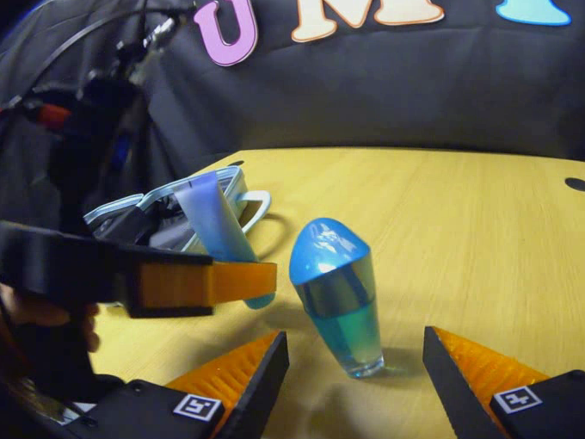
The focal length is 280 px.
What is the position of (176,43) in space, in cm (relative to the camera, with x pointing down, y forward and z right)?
(-73.6, 77.1, -49.3)

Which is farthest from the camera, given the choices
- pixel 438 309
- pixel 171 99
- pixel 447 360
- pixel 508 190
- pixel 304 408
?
pixel 171 99

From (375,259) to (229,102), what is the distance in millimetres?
785

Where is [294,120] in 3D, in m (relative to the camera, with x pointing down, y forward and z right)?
(-0.317, 0.744, -0.004)

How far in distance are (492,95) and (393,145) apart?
28.4 cm

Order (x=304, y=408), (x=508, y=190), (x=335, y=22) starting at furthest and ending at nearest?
1. (x=335, y=22)
2. (x=508, y=190)
3. (x=304, y=408)

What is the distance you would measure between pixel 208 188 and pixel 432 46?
56.2cm

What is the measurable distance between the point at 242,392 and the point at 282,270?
248 mm

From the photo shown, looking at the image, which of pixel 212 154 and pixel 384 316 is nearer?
pixel 384 316

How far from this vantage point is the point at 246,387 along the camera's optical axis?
9.3 cm

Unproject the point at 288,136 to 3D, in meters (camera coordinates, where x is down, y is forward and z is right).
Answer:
(-0.279, 0.794, -0.019)

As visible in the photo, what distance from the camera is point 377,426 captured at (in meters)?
0.135

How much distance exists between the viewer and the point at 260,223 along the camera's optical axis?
1.519 feet

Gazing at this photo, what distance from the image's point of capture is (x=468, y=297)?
20.7 cm

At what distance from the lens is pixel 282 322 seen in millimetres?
260

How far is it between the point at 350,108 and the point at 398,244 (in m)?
0.469

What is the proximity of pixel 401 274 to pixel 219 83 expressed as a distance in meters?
0.863

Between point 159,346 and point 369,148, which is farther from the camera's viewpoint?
point 369,148

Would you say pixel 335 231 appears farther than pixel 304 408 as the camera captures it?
No

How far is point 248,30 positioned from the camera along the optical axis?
0.606 m

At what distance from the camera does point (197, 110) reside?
36.86 inches

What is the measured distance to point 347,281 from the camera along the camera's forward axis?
0.115 metres

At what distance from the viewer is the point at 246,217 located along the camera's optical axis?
479 millimetres
